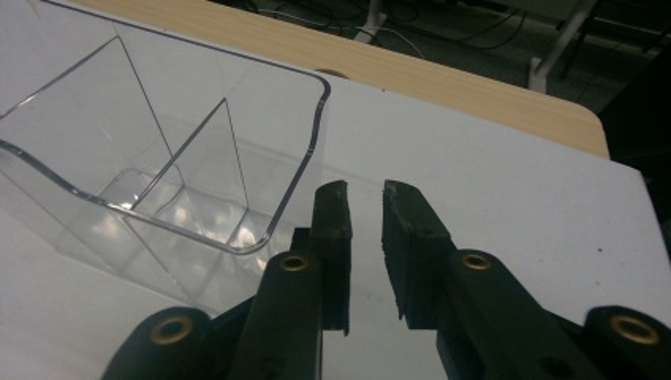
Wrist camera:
- please estimate depth for the spot at pixel (x=456, y=206)
Answer in a sentence.
- The camera is 0.213 metres from the spot at pixel (x=456, y=206).
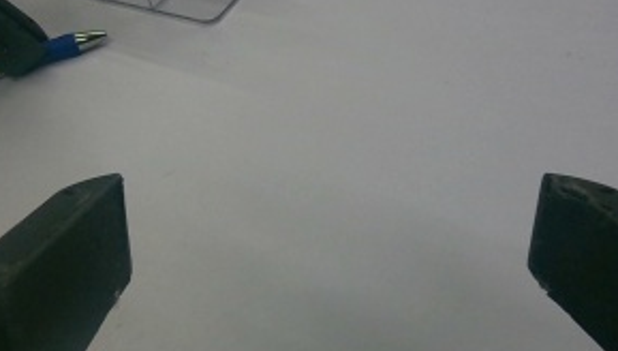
- please estimate depth for the spot at pixel (x=345, y=221)
Answer in a sentence.
- The camera is 0.177 metres from the spot at pixel (x=345, y=221).
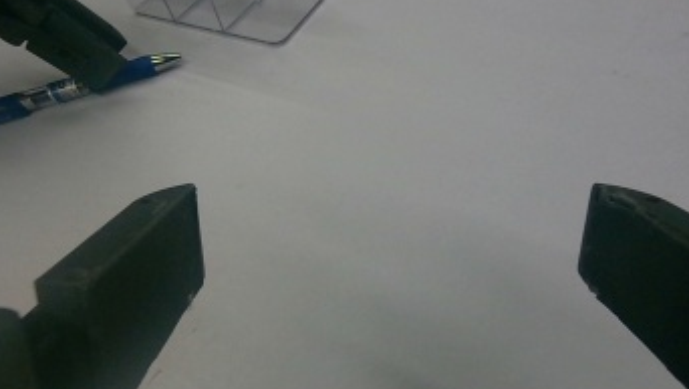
- please estimate depth for the spot at pixel (x=375, y=361)
Answer in a sentence.
- The camera is 0.149 metres from the spot at pixel (x=375, y=361).
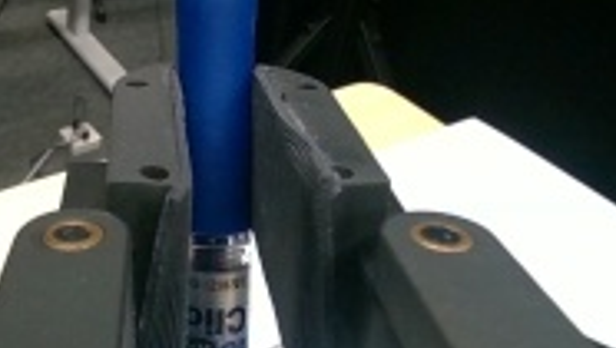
- please estimate depth for the spot at pixel (x=518, y=114)
Answer in a sentence.
- The camera is 1.199 metres from the spot at pixel (x=518, y=114).
